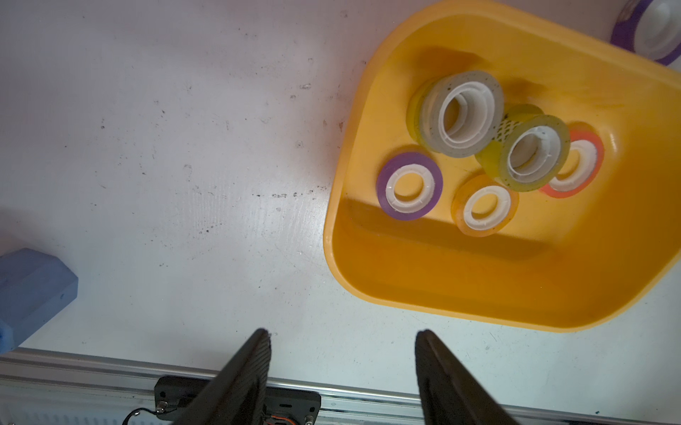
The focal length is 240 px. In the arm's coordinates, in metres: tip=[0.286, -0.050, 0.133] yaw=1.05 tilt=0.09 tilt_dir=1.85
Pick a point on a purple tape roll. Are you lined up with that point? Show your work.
Purple tape roll: at (410, 163)
Spot straight below the gripper: (334, 257)
Offset right in the image ≈ 0.061 m
Offset up in the image ≈ 0.043 m
Image right, in the arm's axes = (cos(yaw), sin(yaw)) = (cos(1.05), sin(1.05)) = (0.498, 0.867)
Image up, in the arm's axes = (-sin(yaw), cos(yaw)) = (-0.867, 0.498)
Move = offset right × image right + offset up × image up = 0.061 × (0.498, 0.867) + 0.043 × (-0.867, 0.498) = (-0.007, 0.074) m
New position = tip + move = (0.286, -0.050) + (-0.007, 0.074) = (0.279, 0.024) m
Length of the move = √((-0.007)² + 0.074²) = 0.074 m
Lined up (within 0.02 m)? 0.074 ≥ 0.02, so no
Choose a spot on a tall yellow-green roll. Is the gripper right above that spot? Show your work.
Tall yellow-green roll: at (523, 157)
Spot straight below the gripper: (334, 257)
Offset right in the image ≈ 0.137 m
Offset up in the image ≈ 0.050 m
Image right, in the arm's axes = (cos(yaw), sin(yaw)) = (cos(1.05), sin(1.05)) = (0.498, 0.867)
Image up, in the arm's axes = (-sin(yaw), cos(yaw)) = (-0.867, 0.498)
Move = offset right × image right + offset up × image up = 0.137 × (0.498, 0.867) + 0.050 × (-0.867, 0.498) = (0.025, 0.144) m
New position = tip + move = (0.286, -0.050) + (0.025, 0.144) = (0.311, 0.094) m
Length of the move = √(0.025² + 0.144²) = 0.146 m
Lined up (within 0.02 m)? 0.146 ≥ 0.02, so no
